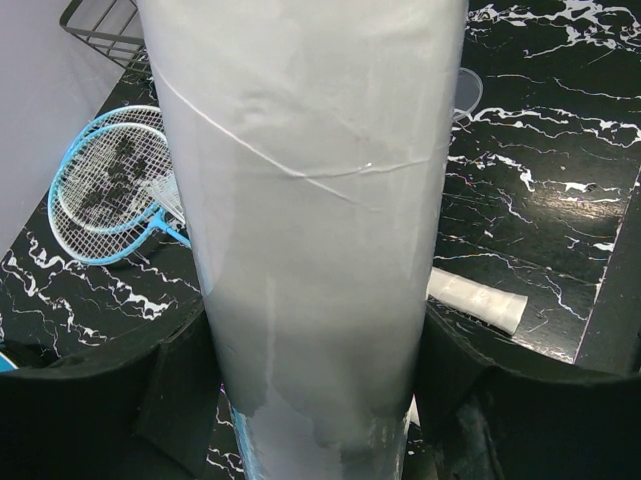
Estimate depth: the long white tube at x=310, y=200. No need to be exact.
It's 7 cm away.
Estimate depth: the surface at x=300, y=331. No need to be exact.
It's 9 cm away.
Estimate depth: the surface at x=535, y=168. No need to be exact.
It's 35 cm away.
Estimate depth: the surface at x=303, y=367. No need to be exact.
It's 9 cm away.
